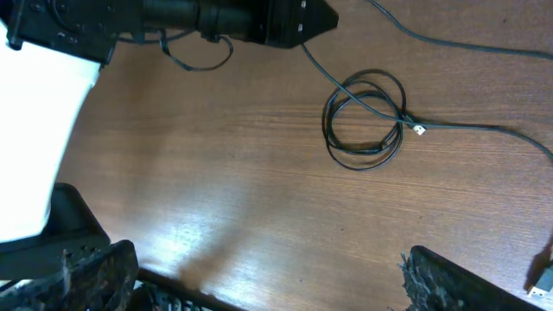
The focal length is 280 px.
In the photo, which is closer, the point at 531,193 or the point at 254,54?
the point at 531,193

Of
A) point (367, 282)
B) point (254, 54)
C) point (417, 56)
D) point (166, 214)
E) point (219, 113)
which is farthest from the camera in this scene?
point (166, 214)

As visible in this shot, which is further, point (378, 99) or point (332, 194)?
point (332, 194)

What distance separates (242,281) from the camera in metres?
0.487

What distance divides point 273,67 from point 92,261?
423 mm

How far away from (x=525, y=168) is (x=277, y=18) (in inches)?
11.96

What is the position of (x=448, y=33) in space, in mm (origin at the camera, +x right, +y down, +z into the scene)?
(210, -147, 336)

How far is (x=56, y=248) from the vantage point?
0.258 meters

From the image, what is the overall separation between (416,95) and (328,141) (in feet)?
0.413

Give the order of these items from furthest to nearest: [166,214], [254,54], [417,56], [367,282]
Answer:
[166,214]
[254,54]
[367,282]
[417,56]

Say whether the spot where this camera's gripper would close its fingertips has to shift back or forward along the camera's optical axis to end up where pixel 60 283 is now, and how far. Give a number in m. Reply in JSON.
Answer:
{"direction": "back", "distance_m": 0.031}

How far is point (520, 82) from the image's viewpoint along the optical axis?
11.88 inches

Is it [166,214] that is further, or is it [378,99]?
[166,214]

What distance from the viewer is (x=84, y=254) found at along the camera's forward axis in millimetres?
281

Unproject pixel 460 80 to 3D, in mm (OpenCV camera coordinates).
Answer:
(221, -88, 329)

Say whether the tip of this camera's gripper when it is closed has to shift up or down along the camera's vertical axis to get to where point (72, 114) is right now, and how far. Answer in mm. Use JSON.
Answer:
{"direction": "up", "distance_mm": 66}

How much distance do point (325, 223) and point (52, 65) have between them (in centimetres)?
35.6

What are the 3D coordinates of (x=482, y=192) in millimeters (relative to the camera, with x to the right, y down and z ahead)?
(238, 42, 317)

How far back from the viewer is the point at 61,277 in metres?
0.065

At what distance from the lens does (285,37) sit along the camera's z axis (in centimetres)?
26.7

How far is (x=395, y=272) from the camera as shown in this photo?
0.363 meters

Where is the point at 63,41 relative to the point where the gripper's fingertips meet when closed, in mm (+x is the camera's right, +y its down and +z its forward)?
(-136, -108, 84)

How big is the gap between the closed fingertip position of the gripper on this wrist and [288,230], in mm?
359

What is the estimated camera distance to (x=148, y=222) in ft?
2.030

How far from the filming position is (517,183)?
0.302 m

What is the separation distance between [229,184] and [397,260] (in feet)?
0.956

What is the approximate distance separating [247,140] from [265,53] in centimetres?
14.8
